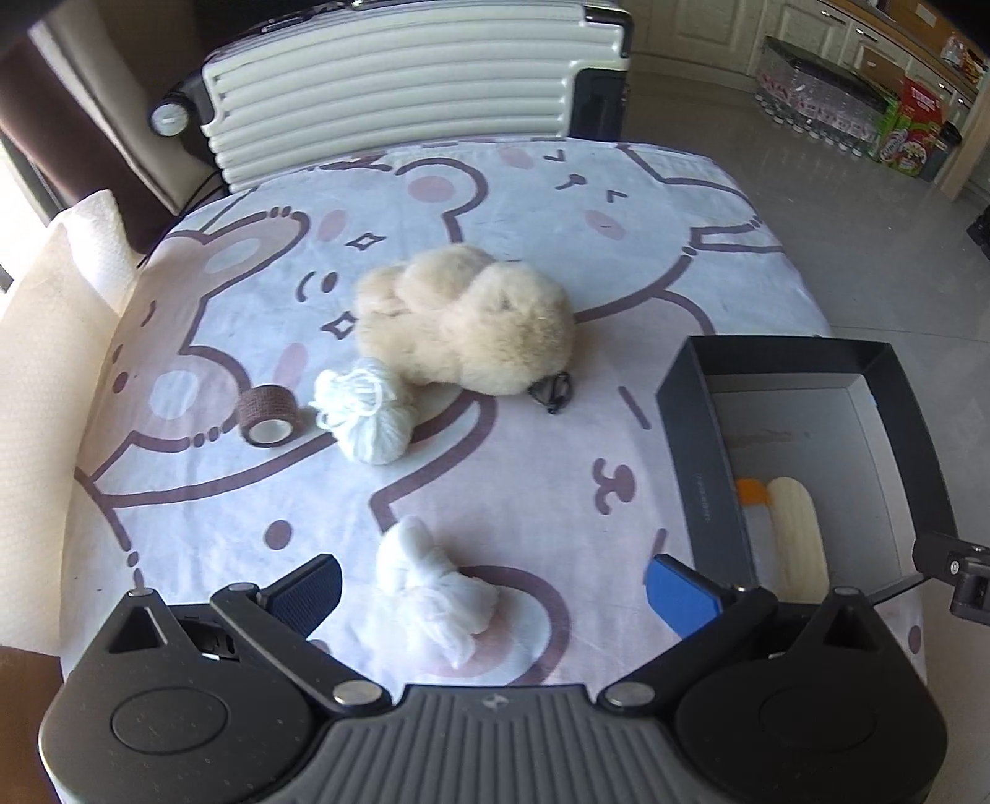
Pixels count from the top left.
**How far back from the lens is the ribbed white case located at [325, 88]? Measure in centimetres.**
34.3 centimetres

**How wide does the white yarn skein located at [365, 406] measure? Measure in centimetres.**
5.8 centimetres

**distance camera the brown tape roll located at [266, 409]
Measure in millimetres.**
268 millimetres

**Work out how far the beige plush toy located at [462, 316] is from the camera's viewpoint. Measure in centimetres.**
24.9 centimetres

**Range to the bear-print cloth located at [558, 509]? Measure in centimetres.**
27.0 centimetres

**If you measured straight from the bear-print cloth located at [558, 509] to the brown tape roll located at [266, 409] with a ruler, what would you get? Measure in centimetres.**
19.1 centimetres

